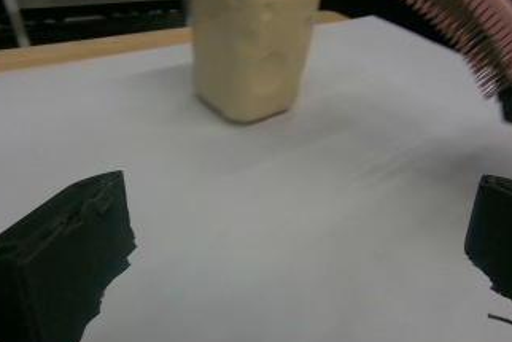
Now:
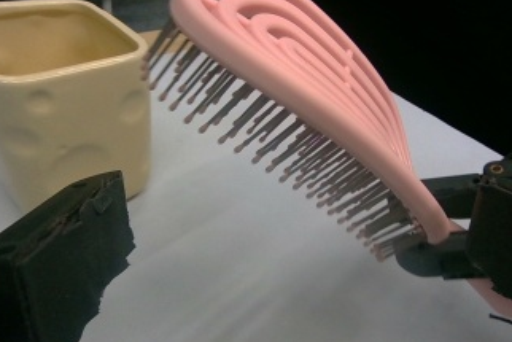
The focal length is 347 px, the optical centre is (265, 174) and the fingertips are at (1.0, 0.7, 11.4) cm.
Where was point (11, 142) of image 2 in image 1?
[241, 41]
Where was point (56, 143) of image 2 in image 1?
[265, 45]
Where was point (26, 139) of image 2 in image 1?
[250, 39]
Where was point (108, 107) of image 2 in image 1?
[295, 25]
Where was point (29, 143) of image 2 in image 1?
[251, 43]
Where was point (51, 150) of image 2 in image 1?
[261, 50]
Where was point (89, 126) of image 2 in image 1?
[283, 37]
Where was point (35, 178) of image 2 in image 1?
[244, 73]
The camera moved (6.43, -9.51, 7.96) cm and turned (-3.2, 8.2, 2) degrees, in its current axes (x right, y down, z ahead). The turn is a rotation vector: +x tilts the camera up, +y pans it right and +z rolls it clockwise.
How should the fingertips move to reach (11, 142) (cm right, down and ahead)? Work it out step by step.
In image 1: (241, 41)
Lens distortion: small
Without the rotation = (241, 41) rotated by (3.2, -8.2, -2) degrees = (184, 17)
Shift in x = 184 - 11 = 173 px
Pixels from centre = 184 - 265 = -81 px
Depth = (focal length * move right - pixels from centre * move ahead) / shift = (347 * 6.43 - (-81) * 7.96) / 173 = (2231.21 - (-644.76)) / 173 = 2875.97 / 173 = 16.6 cm
Right of the camera: about -12.3 cm
Down from the camera: about -1.5 cm
Offset = (right, down, depth) - fingertips = (-12.3, -1.5, 16.6) - (1.0, 0.7, 11.4) = (-13.3, -2.2, 5.2) cm
Would closing now pinch that exact spot? no
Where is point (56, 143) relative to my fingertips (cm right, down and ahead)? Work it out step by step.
In image 1: (265, 45)
Lens distortion: small
Without the rotation = (265, 45) rotated by (3.2, -8.2, -2) degrees = (209, 22)
Shift in x = 209 - 56 = 153 px
Pixels from centre = 209 - 265 = -56 px
Depth = (focal length * move right - pixels from centre * move ahead) / shift = (347 * 6.43 - (-56) * 7.96) / 153 = (2231.21 - (-445.76)) / 153 = 2676.97 / 153 = 17.5 cm
Right of the camera: about -10.7 cm
Down from the camera: about -1.5 cm
Offset = (right, down, depth) - fingertips = (-10.7, -1.5, 17.5) - (1.0, 0.7, 11.4) = (-11.7, -2.2, 6.1) cm
Would closing now pinch that exact spot? no
